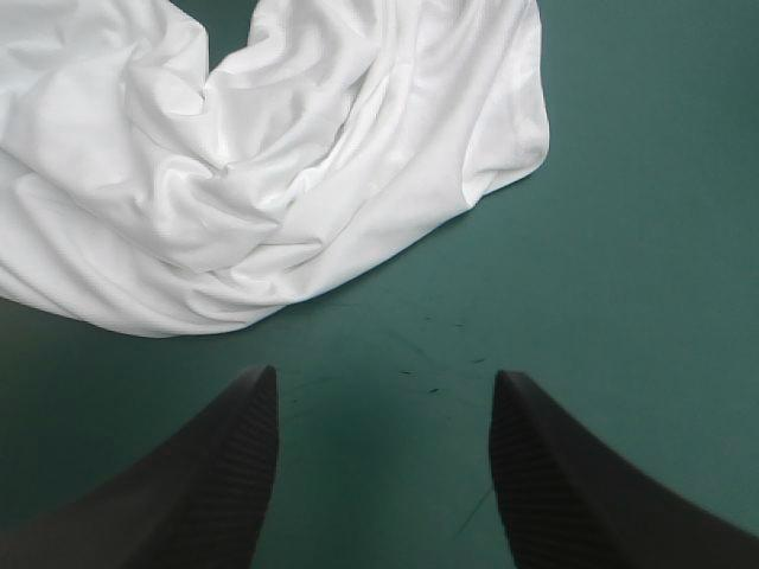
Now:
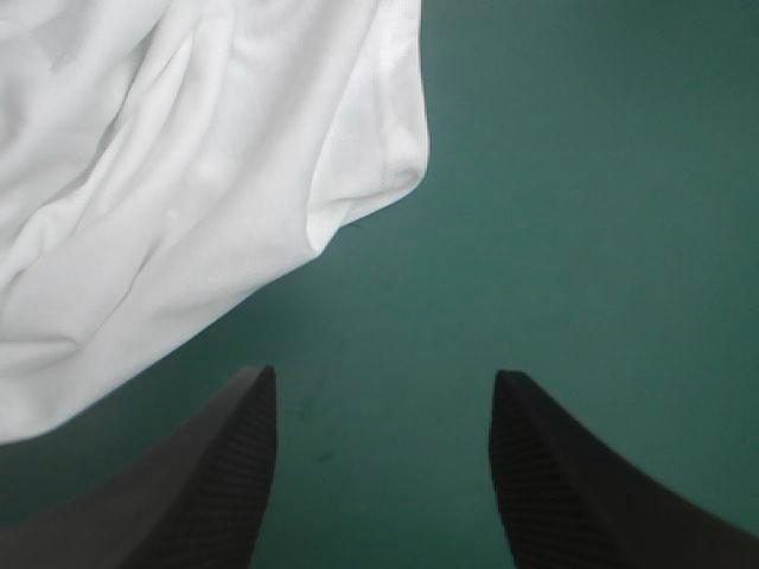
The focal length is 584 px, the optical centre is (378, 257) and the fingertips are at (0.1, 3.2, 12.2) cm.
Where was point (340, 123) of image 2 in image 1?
[483, 124]
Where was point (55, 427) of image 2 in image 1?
[307, 298]
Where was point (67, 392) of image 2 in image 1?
[315, 278]
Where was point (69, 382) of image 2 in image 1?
[316, 272]
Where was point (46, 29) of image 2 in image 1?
[312, 68]
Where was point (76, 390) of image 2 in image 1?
[320, 277]
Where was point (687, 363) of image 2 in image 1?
out of view
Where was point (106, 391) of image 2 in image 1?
[337, 282]
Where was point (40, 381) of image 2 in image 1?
[300, 271]
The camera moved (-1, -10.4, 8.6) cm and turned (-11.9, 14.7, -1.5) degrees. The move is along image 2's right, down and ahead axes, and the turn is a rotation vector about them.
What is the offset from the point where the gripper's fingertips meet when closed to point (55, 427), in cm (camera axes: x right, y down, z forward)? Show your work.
In image 1: (307, 298)
Lens distortion: small
With the camera's turn undone = (307, 298) rotated by (11.9, -14.7, 1.5) degrees = (145, 170)
Disparity in y = 170 - 427 = -257 px
Pixels from centre = 170 - 257 = -87 px
Depth = (focal length * move down - pixels from centre * move ahead) / disparity = (584 * (-10.4) - (-87) * 8.6) / (-257) = (-6073.6 - (-748.2)) / (-257) = -5325.4 / (-257) = 20.7 cm
Right of the camera ≈ -11.3 cm
Down from the camera ≈ 6.0 cm
From the fingertips = (right, down, depth) - fingertips = (-11.3, 6.0, 20.7) - (0.1, 3.2, 12.2) = (-11.4, 2.8, 8.5) cm
Is that point where the fingertips would close? no
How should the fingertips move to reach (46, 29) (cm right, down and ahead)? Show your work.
In image 1: (312, 68)
Lens distortion: small
With the camera's turn undone = (312, 68) rotated by (11.9, -14.7, 1.5) degrees = (144, -102)
Disparity in y = -102 - 29 = -131 px
Pixels from centre = -102 - 257 = -359 px
Depth = (focal length * move down - pixels from centre * move ahead) / disparity = (584 * (-10.4) - (-359) * 8.6) / (-131) = (-6073.6 - (-3087.4)) / (-131) = -2986.2 / (-131) = 22.8 cm
Right of the camera ≈ -12.8 cm
Down from the camera ≈ -8.8 cm
From the fingertips = (right, down, depth) - fingertips = (-12.8, -8.8, 22.8) - (0.1, 3.2, 12.2) = (-12.9, -12.0, 10.6) cm
Is that point where the fingertips would close? no
